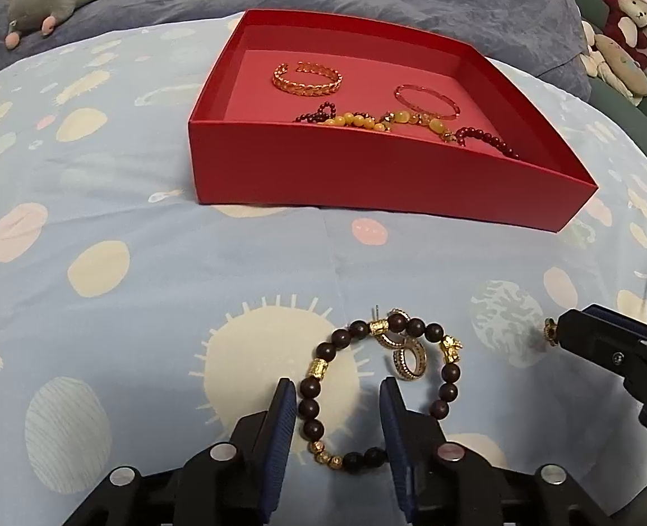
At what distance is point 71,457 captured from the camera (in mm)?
92

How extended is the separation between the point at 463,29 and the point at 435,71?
729mm

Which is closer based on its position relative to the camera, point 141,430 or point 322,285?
point 141,430

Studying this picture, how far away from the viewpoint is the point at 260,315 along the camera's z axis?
142 mm

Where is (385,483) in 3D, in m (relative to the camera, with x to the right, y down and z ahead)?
(0.022, 0.080, 0.107)

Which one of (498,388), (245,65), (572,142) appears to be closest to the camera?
(498,388)

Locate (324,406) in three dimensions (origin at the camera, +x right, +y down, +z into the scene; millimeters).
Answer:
(0, 54, 123)

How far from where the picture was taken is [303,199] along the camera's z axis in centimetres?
17.5

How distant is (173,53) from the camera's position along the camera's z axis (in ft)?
0.979

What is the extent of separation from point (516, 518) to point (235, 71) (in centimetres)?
31.9

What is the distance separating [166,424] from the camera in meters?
0.109

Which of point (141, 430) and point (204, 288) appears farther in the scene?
point (204, 288)

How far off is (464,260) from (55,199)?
9.67 inches

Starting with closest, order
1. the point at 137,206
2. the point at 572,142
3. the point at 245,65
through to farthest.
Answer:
the point at 137,206 < the point at 245,65 < the point at 572,142

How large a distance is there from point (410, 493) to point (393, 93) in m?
0.306

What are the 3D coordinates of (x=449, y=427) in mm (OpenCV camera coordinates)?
(52, 66, 123)

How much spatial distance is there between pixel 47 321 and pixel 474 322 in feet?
0.676

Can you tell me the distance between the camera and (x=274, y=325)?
0.458 feet

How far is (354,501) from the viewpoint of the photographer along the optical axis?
10.2 cm

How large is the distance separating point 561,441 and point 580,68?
1459 millimetres

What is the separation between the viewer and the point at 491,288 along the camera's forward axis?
169mm

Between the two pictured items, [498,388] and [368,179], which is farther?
[368,179]

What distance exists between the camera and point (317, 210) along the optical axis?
18.0 centimetres
